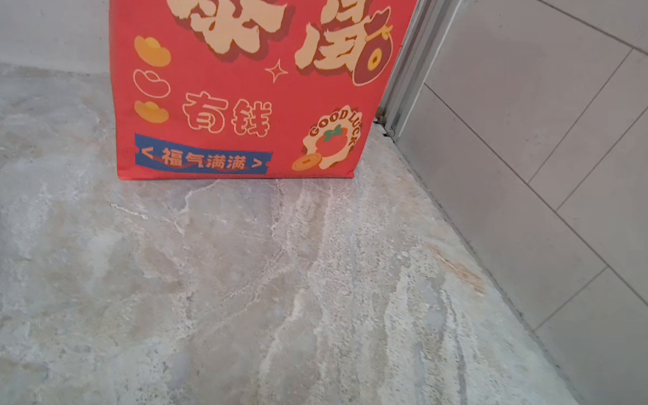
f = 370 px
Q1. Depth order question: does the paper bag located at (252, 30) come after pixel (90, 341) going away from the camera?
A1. Yes.

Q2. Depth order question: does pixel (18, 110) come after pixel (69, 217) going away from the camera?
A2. Yes.

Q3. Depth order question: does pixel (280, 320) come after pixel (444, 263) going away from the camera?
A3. No.

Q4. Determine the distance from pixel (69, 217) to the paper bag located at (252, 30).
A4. Looks like 16.4 centimeters.

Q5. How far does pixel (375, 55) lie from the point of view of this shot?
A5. 28.7 centimeters or so.

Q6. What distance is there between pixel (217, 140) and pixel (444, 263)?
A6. Best guess: 20.8 centimeters.

